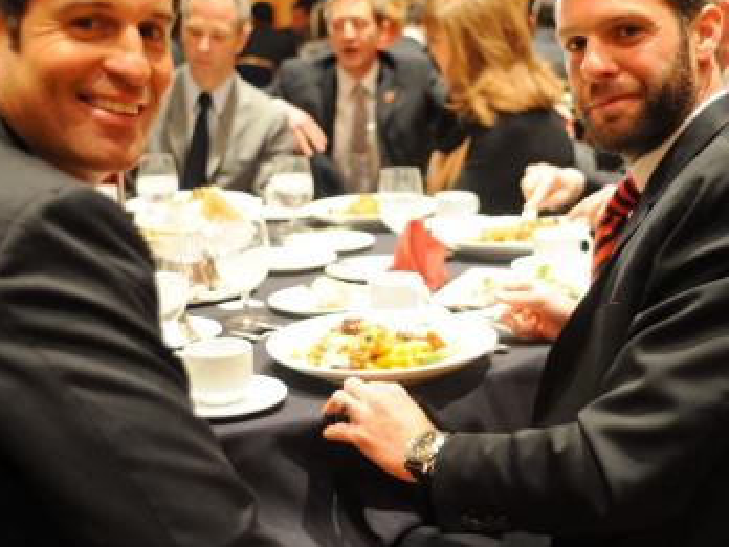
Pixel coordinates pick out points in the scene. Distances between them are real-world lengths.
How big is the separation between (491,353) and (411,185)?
1016 mm

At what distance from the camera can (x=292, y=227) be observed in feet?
9.52

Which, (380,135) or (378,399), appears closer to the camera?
(378,399)

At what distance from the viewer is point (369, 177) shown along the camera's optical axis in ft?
13.6

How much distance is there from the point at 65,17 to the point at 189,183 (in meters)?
2.72

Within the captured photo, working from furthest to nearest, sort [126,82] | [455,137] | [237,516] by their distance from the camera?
[455,137] → [126,82] → [237,516]

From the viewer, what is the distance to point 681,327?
136 cm

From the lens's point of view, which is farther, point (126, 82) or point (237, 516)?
point (126, 82)

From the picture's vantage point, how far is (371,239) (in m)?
2.71

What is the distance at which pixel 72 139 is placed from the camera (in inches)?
46.5

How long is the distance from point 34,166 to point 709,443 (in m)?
0.84

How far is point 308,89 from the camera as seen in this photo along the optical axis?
15.5ft

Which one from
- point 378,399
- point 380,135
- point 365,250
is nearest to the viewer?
point 378,399

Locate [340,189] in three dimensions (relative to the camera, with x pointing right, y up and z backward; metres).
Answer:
(-0.09, 0.31, -4.15)

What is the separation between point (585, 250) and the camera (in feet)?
8.20

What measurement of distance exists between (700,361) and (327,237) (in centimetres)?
150

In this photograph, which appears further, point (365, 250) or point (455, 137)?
point (455, 137)

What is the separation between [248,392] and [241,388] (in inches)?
0.7

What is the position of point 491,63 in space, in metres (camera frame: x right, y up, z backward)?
(0.42, 0.69, -3.67)

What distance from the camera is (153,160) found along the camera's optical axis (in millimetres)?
3092

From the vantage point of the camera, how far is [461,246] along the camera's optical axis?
8.37ft

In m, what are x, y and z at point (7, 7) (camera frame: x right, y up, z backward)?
(-0.37, 0.28, -1.17)

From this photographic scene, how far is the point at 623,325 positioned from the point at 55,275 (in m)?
0.81
